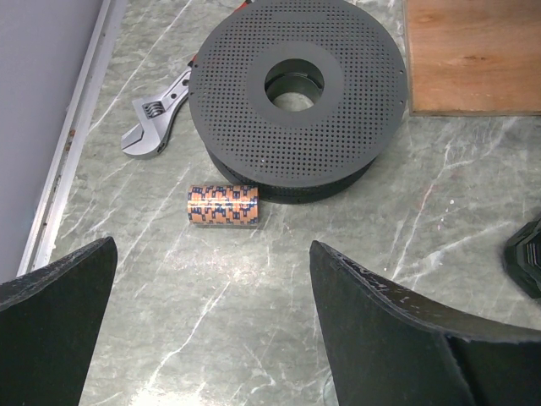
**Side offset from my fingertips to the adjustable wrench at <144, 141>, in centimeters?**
8.7 cm to the left

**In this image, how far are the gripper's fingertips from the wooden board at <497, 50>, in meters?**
0.407 m

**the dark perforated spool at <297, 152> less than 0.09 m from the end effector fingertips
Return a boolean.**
false

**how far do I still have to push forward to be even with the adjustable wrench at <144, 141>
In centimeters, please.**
22.6 cm

